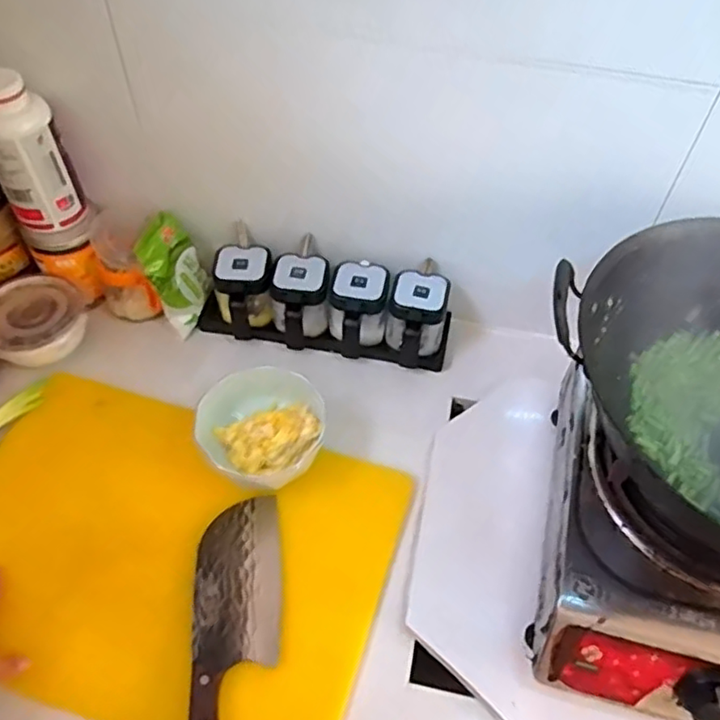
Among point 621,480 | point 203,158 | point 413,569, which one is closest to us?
point 621,480

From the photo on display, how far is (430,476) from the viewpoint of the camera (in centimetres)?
73.5

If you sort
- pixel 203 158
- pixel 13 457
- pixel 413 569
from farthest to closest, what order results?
pixel 203 158, pixel 13 457, pixel 413 569

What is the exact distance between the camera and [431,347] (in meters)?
0.844

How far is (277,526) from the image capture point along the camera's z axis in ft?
2.256

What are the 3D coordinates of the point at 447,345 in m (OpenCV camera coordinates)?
(0.117, -0.019, 0.851)

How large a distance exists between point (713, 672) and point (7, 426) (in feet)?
2.535

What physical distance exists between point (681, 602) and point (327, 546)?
344 mm

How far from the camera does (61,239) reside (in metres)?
0.828

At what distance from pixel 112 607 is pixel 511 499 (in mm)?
437

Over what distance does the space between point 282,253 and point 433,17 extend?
1.065ft

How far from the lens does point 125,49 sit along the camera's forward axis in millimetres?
720

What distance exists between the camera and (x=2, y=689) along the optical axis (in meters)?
0.572

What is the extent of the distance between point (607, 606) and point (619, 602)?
0.035 feet

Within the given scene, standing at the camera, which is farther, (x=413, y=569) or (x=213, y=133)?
(x=213, y=133)

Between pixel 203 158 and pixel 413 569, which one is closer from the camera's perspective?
pixel 413 569

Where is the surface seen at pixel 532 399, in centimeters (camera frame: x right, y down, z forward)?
(21.7, 5.0, 79.6)

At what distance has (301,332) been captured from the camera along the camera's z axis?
32.35 inches

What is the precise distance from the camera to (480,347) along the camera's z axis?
851 millimetres

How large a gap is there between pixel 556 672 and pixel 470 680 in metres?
0.089

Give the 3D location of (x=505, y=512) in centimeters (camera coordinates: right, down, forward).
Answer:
(16.3, 17.1, 70.4)

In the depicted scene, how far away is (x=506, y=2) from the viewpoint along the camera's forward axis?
677mm
